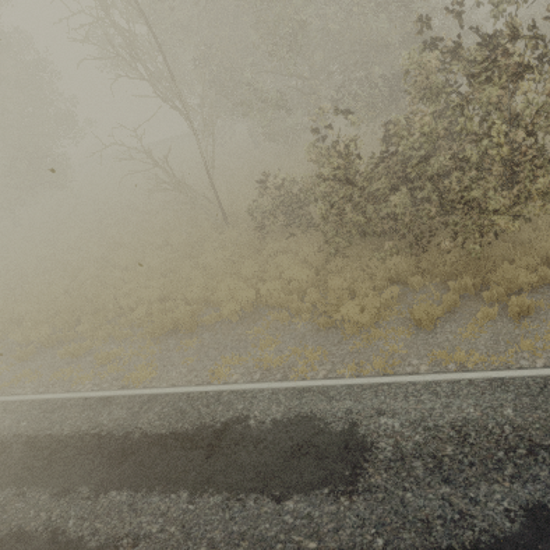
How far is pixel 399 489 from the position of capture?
228 inches

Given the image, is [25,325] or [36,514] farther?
[25,325]

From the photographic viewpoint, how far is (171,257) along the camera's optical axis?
56.0ft

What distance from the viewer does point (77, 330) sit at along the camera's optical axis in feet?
44.6

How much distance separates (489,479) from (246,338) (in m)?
6.56

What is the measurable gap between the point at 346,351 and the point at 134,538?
505cm

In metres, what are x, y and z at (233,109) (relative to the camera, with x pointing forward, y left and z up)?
(24.20, 1.98, 8.41)

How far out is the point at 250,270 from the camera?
13464mm

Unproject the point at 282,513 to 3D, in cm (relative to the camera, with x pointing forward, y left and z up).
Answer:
(607, -12, -338)

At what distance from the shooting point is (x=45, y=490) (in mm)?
8054

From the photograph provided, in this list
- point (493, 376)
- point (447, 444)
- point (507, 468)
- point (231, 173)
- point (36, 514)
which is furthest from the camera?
point (231, 173)

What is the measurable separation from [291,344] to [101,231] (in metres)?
16.7

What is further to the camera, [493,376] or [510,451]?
[493,376]

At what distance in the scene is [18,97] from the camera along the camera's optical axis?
27.5 m

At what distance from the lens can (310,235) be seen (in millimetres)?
15860

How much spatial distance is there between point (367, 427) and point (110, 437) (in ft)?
16.7

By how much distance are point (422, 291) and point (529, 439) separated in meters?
4.92

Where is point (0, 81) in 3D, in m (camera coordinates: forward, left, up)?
(25.84, 14.13, 9.92)

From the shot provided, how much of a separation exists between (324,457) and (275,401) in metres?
1.81

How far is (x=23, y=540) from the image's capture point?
23.6ft

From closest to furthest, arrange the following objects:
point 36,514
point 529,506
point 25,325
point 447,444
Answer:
point 529,506 < point 447,444 < point 36,514 < point 25,325

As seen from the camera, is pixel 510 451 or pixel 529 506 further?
pixel 510 451

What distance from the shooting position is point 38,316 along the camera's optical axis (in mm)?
15643
